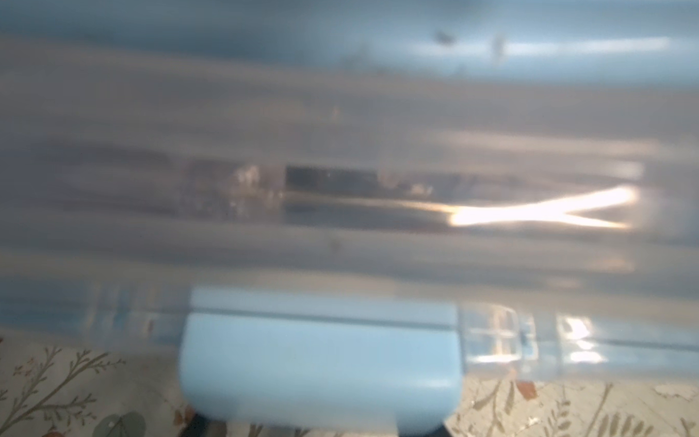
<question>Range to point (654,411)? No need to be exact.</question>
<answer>Approx. 16 centimetres.</answer>
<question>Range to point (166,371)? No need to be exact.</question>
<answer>Approx. 13 centimetres.</answer>
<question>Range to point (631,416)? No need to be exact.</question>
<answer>Approx. 15 centimetres.</answer>
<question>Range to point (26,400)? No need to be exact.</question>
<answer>Approx. 12 centimetres.</answer>
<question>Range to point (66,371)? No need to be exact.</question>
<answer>Approx. 13 centimetres.</answer>
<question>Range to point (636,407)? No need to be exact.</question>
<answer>Approx. 15 centimetres.</answer>
